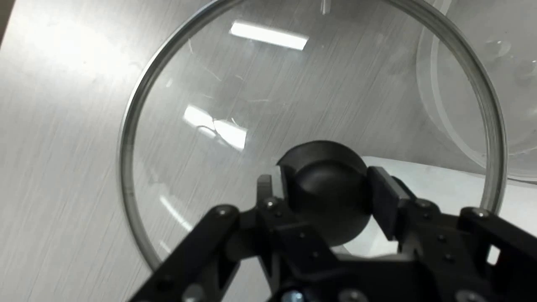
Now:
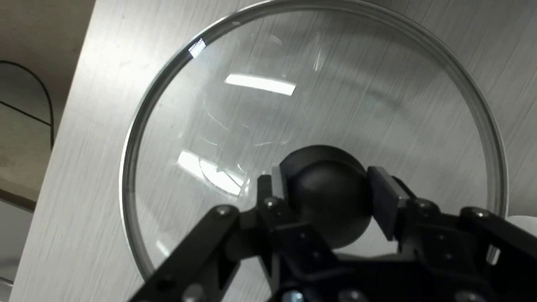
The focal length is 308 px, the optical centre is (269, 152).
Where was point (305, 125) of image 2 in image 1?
[206, 85]
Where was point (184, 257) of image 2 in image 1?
on the gripper
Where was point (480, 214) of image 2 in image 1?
on the gripper
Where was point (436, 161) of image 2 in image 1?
[308, 118]
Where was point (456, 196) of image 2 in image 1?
hidden
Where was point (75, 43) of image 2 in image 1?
hidden
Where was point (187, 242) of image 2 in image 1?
on the gripper
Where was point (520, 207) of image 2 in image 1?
[369, 155]
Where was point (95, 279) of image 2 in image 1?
[24, 213]
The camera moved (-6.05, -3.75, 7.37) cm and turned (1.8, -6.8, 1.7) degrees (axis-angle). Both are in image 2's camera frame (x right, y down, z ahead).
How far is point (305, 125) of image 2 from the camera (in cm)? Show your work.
Match in image 1: (206, 85)
Lens distortion: small
Corrected for the turn = (206, 85) rotated by (-1.8, 6.8, -1.7) degrees = (242, 97)
Parallax in x = 242 - 305 = -63 px
Pixels from centre = 242 - 269 = -27 px
Depth = (focal length * move right - pixels from centre * move ahead) / parallax = (308 * (-6.05) - (-27) * 7.37) / (-63) = (-1863.4 - (-198.99)) / (-63) = -1664.41 / (-63) = 26.4 cm
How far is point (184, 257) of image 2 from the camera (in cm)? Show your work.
Match in image 1: it moves with the camera, so can't triangulate
Depth by eye: about 9.4 cm
